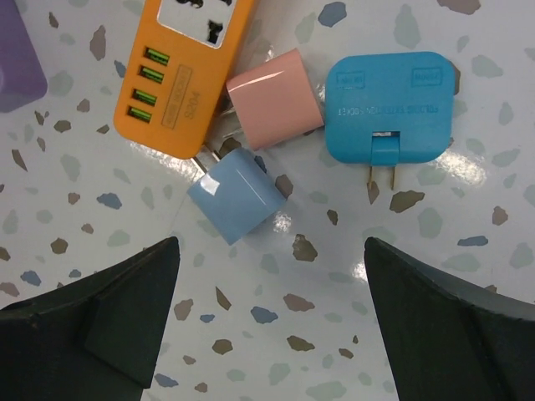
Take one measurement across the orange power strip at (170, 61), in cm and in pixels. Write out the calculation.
Actual size: about 4.9 cm
Opposite edges: (133, 48), (225, 82)
Size in the image = sqrt((225 - 133)^2 + (82 - 48)^2) = 98 px
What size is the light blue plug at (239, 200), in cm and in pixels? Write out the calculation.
Actual size: about 4.1 cm
Opposite edges: (213, 166), (258, 224)
Size in the image = sqrt((258 - 213)^2 + (224 - 166)^2) = 73 px
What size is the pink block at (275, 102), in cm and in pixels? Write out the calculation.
Actual size: about 4.1 cm
Opposite edges: (261, 65), (289, 138)
Size in the image = sqrt((289 - 261)^2 + (138 - 65)^2) = 78 px
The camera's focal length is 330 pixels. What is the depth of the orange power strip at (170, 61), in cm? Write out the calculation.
Distance = focal length * actual size / size in the image = 330 * 4.9 / 98 = 16.5 cm
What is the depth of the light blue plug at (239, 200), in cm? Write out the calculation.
Distance = focal length * actual size / size in the image = 330 * 4.1 / 73 = 18.5 cm
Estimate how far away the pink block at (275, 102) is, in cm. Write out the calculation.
Distance = focal length * actual size / size in the image = 330 * 4.1 / 78 = 17.3 cm
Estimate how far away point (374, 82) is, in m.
0.170
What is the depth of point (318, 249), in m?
0.211
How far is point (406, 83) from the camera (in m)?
0.167
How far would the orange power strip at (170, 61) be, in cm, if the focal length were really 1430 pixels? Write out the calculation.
Distance = focal length * actual size / size in the image = 1430 * 4.9 / 98 = 71.5 cm
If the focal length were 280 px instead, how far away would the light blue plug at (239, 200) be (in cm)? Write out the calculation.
Distance = focal length * actual size / size in the image = 280 * 4.1 / 73 = 15.7 cm
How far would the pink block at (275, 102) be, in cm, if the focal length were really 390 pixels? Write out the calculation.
Distance = focal length * actual size / size in the image = 390 * 4.1 / 78 = 20.5 cm
